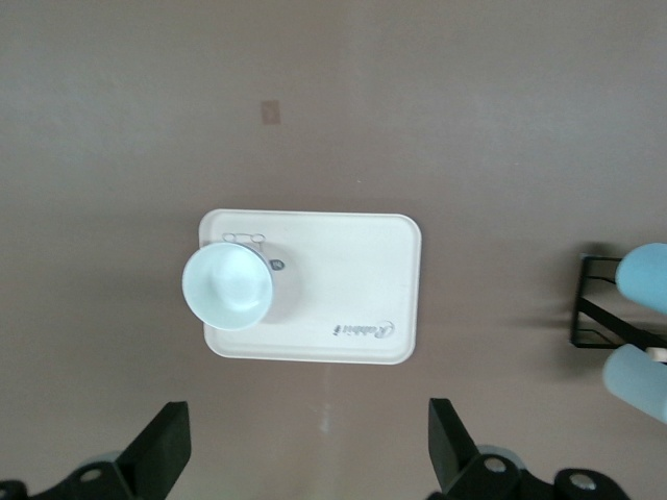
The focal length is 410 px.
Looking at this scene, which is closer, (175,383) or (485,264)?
(485,264)

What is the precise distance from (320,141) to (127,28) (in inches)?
11.31

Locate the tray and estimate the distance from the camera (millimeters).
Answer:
(354,282), 574 millimeters

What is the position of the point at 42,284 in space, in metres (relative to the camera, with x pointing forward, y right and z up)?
(0.601, -0.442, -0.046)

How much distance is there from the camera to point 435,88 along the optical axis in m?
0.51

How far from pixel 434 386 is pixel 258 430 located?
0.28m

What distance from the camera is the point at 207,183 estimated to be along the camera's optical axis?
556 mm

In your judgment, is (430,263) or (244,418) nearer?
(430,263)

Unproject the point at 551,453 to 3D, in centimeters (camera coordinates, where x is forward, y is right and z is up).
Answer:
(61.6, 33.1, -30.7)

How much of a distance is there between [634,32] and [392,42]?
292mm

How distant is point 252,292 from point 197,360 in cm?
15.1

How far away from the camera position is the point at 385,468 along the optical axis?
636 mm

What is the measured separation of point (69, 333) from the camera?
61.6cm

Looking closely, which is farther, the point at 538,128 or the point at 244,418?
the point at 244,418

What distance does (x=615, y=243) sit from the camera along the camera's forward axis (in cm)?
54.4

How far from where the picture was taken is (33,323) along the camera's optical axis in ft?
2.02

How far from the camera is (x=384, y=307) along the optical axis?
579mm

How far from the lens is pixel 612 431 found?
60.4 cm
